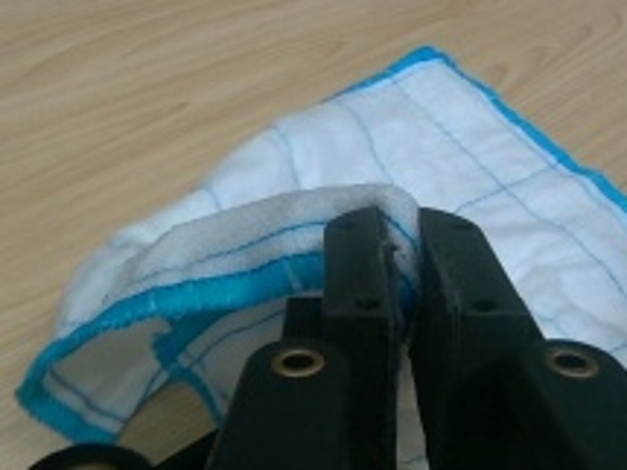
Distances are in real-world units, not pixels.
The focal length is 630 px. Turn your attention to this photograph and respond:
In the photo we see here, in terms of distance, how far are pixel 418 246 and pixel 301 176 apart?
0.150m

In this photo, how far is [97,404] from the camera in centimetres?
18.2

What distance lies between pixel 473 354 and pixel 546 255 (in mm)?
192

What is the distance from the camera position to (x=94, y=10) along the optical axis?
341mm

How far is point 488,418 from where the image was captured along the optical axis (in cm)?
7.9

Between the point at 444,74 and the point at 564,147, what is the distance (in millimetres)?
70

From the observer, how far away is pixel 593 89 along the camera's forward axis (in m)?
0.342

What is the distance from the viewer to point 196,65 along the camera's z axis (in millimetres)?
318

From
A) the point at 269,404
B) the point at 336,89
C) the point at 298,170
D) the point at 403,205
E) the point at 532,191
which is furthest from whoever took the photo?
the point at 336,89

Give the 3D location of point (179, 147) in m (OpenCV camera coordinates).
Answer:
(-0.059, -0.038, 0.279)

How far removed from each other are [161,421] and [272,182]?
9.5 cm

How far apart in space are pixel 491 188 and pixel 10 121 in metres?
0.214

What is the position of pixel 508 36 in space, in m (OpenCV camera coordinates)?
(0.115, -0.117, 0.368)

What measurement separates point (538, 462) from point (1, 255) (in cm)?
21.6

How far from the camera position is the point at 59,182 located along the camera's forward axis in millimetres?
259

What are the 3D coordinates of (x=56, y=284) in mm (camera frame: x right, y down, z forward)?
(-91, 18, 228)

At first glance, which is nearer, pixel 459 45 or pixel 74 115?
pixel 74 115

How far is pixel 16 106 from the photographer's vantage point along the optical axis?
0.285m

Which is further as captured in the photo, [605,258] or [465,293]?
[605,258]

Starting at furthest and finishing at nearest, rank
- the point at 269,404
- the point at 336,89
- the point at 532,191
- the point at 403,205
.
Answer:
the point at 336,89 > the point at 532,191 > the point at 403,205 > the point at 269,404

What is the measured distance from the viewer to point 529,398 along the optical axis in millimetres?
67

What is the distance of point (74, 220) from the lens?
24.7cm
